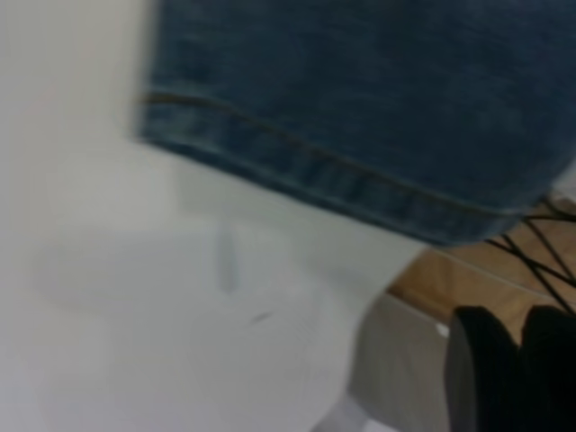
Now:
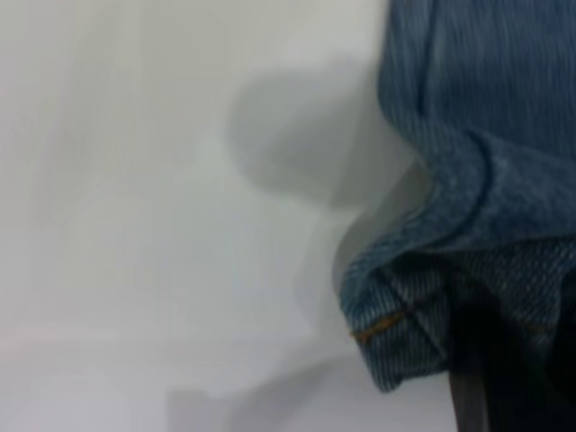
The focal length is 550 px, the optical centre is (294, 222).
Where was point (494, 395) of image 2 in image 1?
on the gripper
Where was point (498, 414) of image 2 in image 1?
on the gripper
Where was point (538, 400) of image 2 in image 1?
on the gripper
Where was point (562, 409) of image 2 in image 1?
on the gripper
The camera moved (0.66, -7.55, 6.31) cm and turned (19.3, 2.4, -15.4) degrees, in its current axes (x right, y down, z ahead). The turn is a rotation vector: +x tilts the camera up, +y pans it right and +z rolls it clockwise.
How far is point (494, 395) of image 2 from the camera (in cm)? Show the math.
Same point in image 1: it moves with the camera, so can't triangulate
Depth ≈ 9.1 cm
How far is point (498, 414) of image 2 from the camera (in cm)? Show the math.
Same point in image 1: it moves with the camera, so can't triangulate
Depth ≈ 8.6 cm
